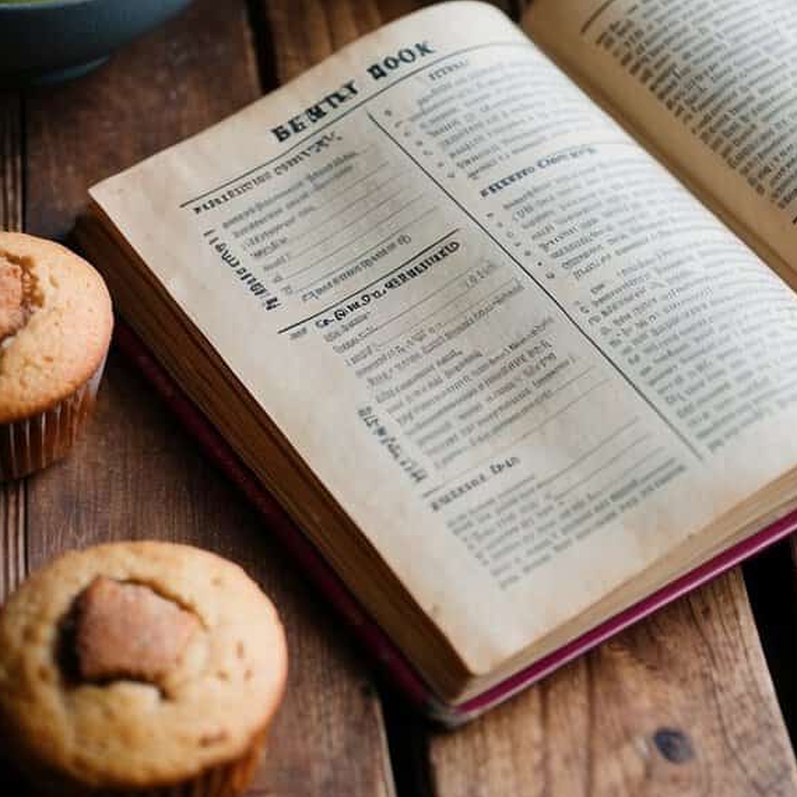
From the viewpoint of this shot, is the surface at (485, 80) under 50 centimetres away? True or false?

false

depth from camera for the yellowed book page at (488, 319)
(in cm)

The yellowed book page at (488, 319) sits about 77.8 centimetres away.

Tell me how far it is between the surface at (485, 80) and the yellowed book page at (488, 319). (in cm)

That's roughly 9.3 centimetres.

